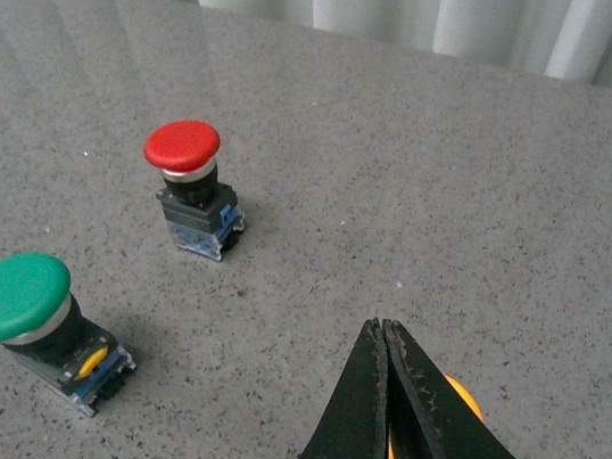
- What's the distance from my viewpoint to the surface at (365, 154)? Give it in cm. Answer in a sentence.
- It's roughly 35 cm from the lens.
- whats closer to the camera the surface at (336, 186) or the surface at (592, 9)
Tell me briefly.
- The surface at (336, 186), it seems.
- distance from the surface at (336, 186) to the surface at (590, 51)? Give it in cm. Tell me briefly.
- Just about 29 cm.
- depth from camera for the surface at (112, 65)
Give it in cm. Answer in a sentence.
- The surface at (112, 65) sits about 47 cm away.
- Please determine whether the surface at (220, 113) is closer to the camera than the surface at (366, 457). Return a boolean.
- false
- Estimate how far from the lens the surface at (590, 51) is. Give it in cm. Answer in a sentence.
- I'd estimate 41 cm.
- What's the as-the-crow-flies distance from the surface at (365, 154) to the surface at (112, 65)? Give it in cm. Answer in a sentence.
- The distance is about 29 cm.
- Give an estimate of the distance between the surface at (366, 457) and the surface at (592, 9). Give it in cm. Tell me briefly.
- 46 cm or so.
